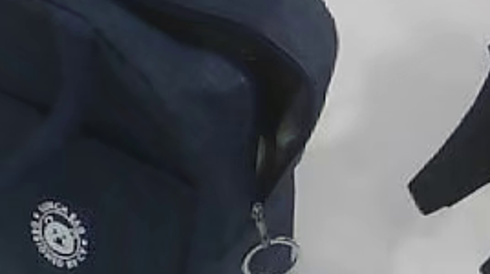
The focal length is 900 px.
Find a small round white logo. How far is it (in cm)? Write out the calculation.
Location: (61, 234)
Endpoints: (39, 204), (80, 265)
Size in the image = √((80 - 39)² + (265 - 204)²) = 73 px
True size ≈ 3.6 cm
Distance from the camera = focal length · true size / size in the image = 900 · 3.6 / 73 = 44.4 cm
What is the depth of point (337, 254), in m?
0.52
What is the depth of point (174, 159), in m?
0.37
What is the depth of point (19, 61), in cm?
38.9
